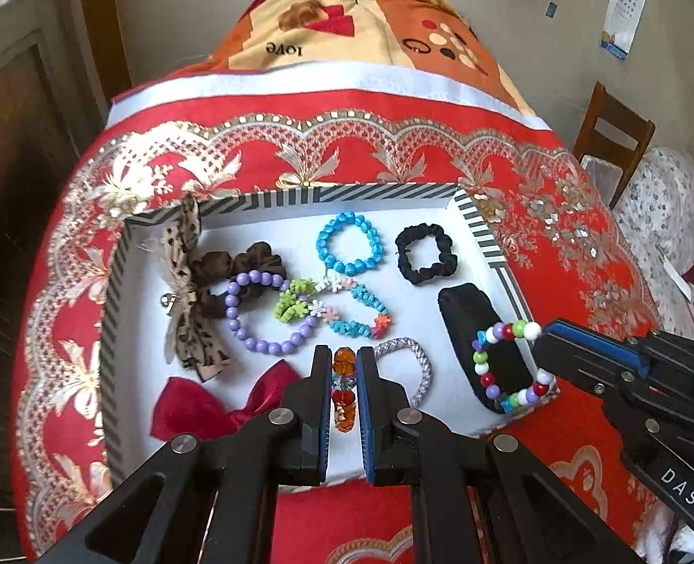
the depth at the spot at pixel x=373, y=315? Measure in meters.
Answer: 0.249 meters
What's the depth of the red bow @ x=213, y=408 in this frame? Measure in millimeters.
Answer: 176 millimeters
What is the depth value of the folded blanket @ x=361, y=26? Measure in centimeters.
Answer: 36.4 centimeters
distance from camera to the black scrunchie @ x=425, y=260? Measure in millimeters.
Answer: 286 millimeters
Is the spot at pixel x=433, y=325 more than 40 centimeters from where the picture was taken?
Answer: no
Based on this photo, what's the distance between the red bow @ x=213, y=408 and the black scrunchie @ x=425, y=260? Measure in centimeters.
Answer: 21.6 centimeters
